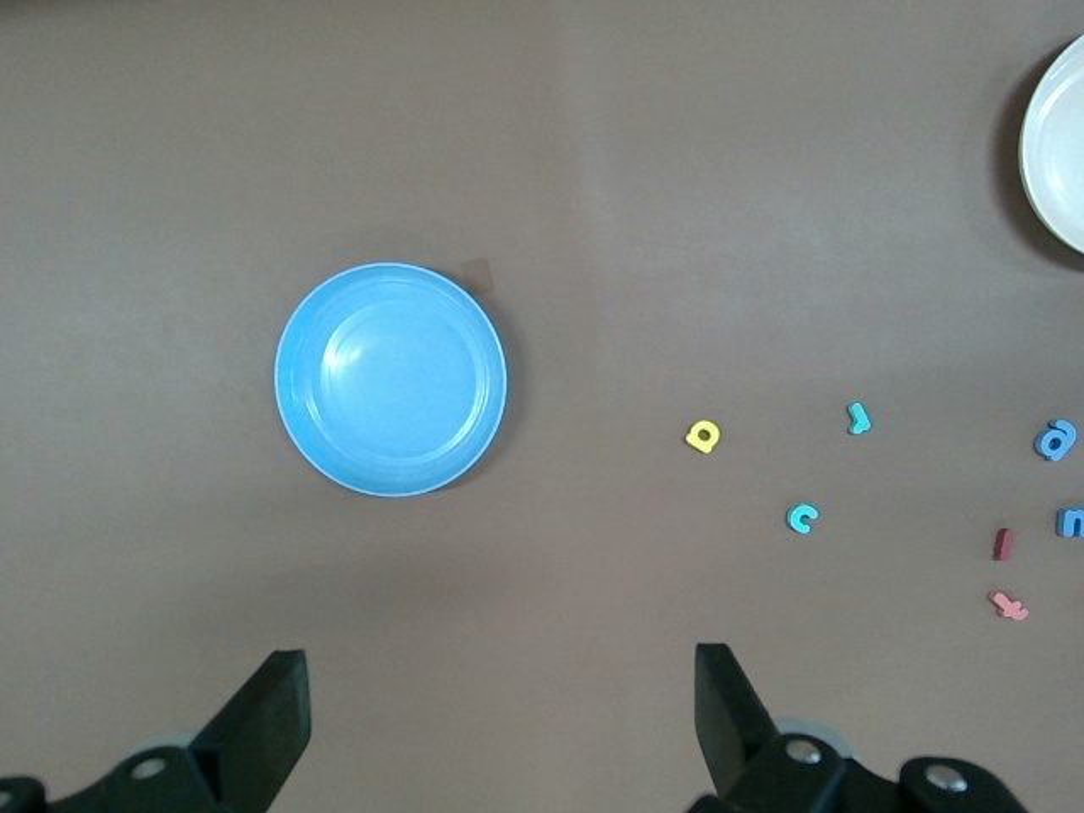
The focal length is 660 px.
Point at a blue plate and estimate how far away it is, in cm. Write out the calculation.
Position in the image: (388, 381)
Opposite edges: (391, 263), (391, 497)
Size in pixels = 497 − 263 = 234 px
Physical size ≈ 19.9 cm
Distance = focal length × physical size / size in pixels = 660 × 19.9 / 234 = 56.1 cm
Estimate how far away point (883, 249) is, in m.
0.56
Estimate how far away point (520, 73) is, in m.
0.55
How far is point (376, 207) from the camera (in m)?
0.57
